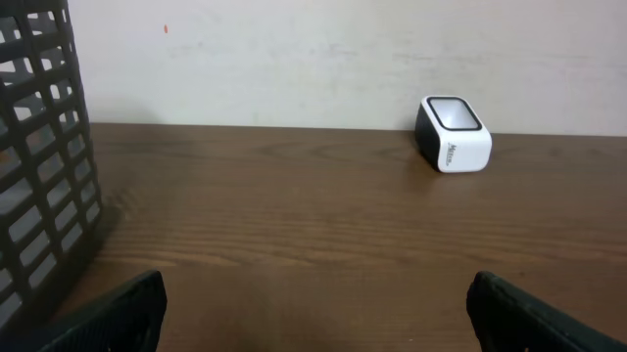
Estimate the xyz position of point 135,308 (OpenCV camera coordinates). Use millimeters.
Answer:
(-47, 34, 81)

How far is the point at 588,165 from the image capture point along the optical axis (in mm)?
549

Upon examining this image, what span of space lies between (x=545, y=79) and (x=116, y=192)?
0.747m

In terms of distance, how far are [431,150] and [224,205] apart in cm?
32.2

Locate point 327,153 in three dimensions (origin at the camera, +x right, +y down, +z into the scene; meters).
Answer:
(0.019, -0.039, 0.529)

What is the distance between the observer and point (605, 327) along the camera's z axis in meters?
0.279

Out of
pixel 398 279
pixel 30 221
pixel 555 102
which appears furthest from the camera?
pixel 555 102

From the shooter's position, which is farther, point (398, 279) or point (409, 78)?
point (409, 78)

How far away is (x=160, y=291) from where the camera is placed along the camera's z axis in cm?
9.5

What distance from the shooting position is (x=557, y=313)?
2.61 inches

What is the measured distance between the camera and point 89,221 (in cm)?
28.5

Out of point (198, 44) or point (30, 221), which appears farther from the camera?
point (198, 44)

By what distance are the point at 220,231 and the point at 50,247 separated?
0.493ft

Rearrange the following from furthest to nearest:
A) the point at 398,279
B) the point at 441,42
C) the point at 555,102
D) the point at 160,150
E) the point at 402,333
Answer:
the point at 555,102, the point at 441,42, the point at 160,150, the point at 398,279, the point at 402,333

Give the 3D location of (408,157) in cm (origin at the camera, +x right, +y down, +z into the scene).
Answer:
(15.3, -3.1, 53.3)

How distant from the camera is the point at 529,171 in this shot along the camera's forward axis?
20.41 inches

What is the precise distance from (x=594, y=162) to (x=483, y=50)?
28.2cm

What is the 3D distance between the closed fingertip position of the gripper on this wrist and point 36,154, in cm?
22.5

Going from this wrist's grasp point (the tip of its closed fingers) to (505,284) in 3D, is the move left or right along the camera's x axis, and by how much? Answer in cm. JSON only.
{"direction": "right", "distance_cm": 4.9}

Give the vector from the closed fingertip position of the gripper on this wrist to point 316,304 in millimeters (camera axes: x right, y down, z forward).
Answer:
(1, 80, 186)

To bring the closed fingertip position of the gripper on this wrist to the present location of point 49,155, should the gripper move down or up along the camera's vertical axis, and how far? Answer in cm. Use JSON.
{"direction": "up", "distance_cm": 4.8}

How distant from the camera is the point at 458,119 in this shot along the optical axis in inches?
19.73

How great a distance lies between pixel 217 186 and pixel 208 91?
0.743ft

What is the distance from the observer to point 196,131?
0.570 meters

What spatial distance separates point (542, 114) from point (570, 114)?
62 millimetres

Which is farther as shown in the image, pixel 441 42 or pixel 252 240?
pixel 441 42

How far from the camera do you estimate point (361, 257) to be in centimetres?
33.3
